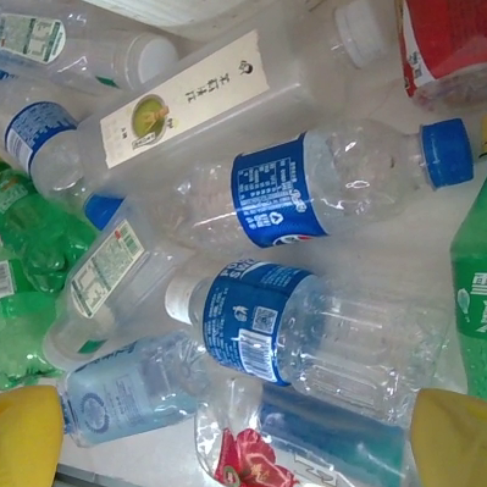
<question>If this photo were flipped top-to-bottom, would the blue cap seen at (446, 140) be to the left or right of the white-labelled bottle seen at (255, 87)?</question>
<answer>right</answer>
<question>In image terms, which way, right or left, should the gripper shift to go from the blue cap seen at (446, 140) over to the white-labelled bottle seen at (255, 87)?</question>
<answer>left</answer>
